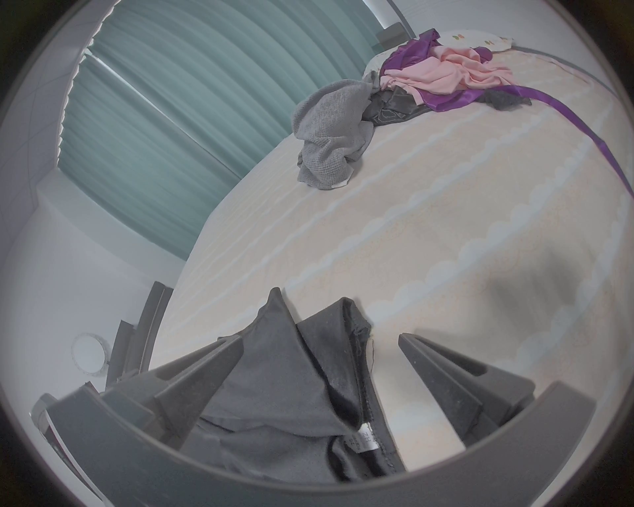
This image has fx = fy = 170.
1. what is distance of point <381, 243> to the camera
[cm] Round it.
Roughly 15 cm.
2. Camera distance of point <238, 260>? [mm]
Roughly 339 mm.
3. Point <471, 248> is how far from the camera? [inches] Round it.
Roughly 4 in.
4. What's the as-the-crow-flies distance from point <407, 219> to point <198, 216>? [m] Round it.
Roughly 2.12 m.
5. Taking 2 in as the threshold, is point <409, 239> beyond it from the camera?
Yes.
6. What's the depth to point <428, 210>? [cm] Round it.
Roughly 14 cm.
